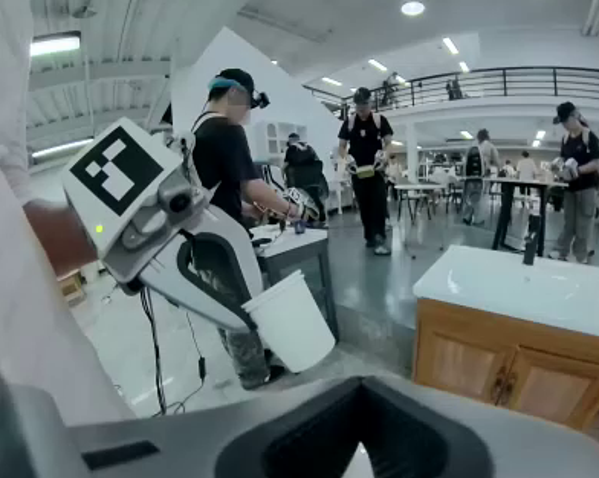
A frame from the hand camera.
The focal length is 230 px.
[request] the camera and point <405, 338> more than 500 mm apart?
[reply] Yes.
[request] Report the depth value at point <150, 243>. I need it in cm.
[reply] 18.9 cm from the camera.
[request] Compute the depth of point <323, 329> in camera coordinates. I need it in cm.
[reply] Around 21.1 cm.
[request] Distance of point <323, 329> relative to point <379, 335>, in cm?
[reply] It comes to 119.3 cm.
